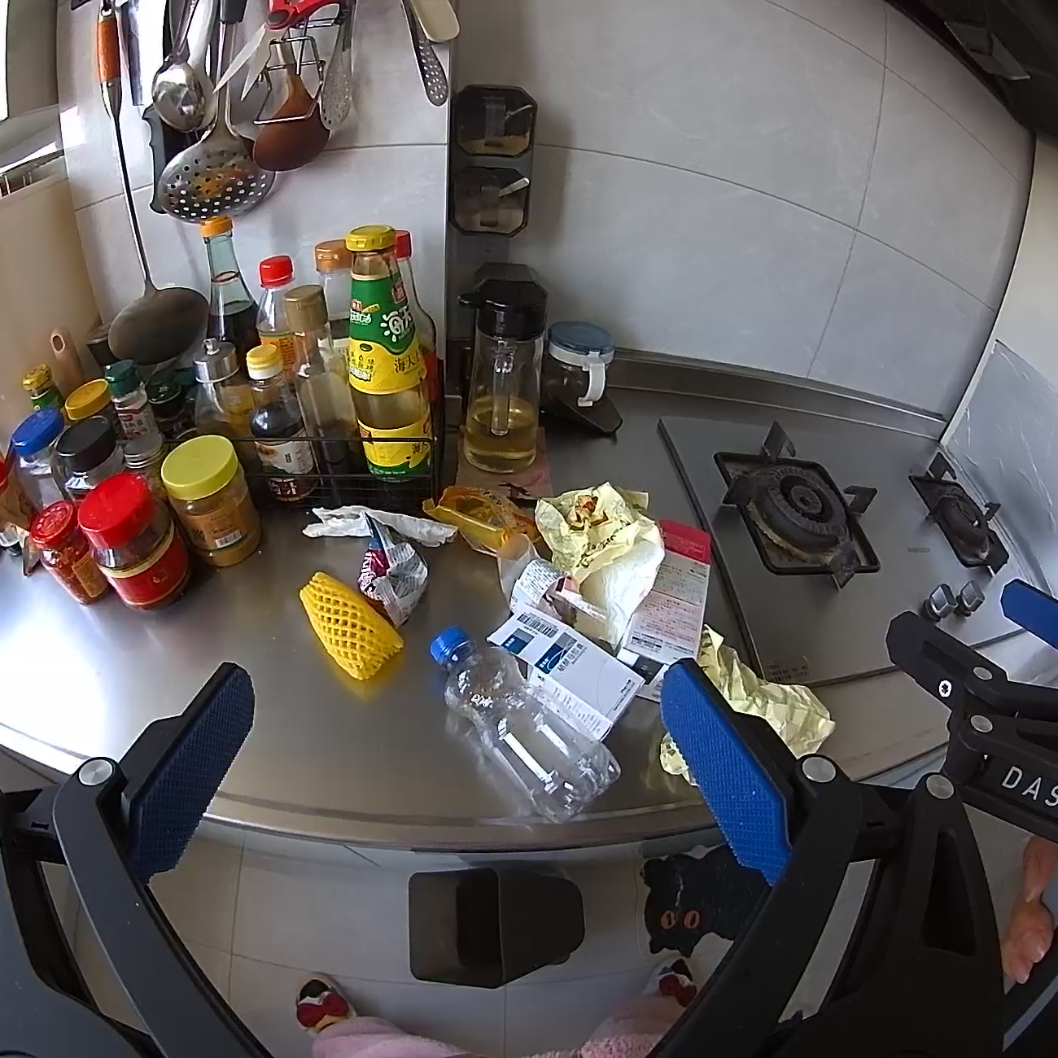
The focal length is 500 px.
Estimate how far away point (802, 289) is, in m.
0.559
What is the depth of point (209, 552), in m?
0.423
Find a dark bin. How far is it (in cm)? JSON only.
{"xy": [493, 924], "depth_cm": 52.5}
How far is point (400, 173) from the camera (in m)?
0.392
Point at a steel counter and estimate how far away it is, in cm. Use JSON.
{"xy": [78, 676], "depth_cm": 34.5}
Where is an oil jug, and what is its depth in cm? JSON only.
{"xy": [501, 391], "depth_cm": 45.9}
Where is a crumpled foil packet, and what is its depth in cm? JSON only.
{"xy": [393, 570], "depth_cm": 38.4}
